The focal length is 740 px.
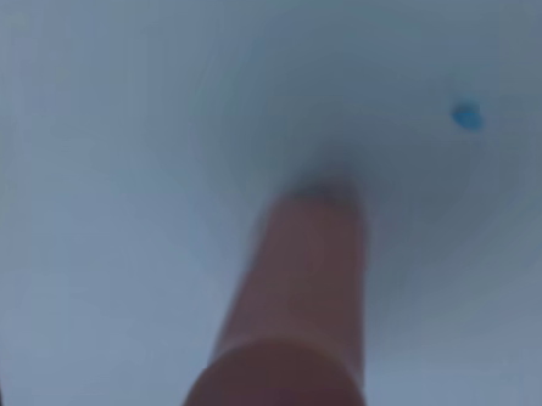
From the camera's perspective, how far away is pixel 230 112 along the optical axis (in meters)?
0.20

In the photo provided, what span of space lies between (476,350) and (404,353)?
0.02m

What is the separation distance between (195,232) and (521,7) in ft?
0.34

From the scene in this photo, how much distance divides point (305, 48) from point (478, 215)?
6.4 cm

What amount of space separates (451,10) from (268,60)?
48mm

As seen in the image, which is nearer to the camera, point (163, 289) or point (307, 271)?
point (307, 271)

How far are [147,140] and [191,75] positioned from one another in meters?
0.02

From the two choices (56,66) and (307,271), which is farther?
(56,66)

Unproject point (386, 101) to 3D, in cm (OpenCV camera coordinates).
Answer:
(3.0, -2.7, 19.3)

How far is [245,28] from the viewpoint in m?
0.19

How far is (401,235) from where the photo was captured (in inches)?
7.97

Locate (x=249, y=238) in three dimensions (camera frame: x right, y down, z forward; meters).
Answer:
(-0.006, 0.010, 0.205)

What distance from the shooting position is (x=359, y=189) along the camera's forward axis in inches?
7.85

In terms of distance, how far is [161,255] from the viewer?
0.683ft

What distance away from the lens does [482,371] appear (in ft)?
0.69

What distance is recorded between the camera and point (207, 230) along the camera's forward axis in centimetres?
20.5

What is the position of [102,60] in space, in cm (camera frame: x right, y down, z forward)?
(-4.4, -3.8, 19.4)

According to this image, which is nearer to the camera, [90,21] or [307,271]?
[307,271]

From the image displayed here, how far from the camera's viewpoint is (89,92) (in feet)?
0.65

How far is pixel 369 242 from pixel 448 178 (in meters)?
0.03

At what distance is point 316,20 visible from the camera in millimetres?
188
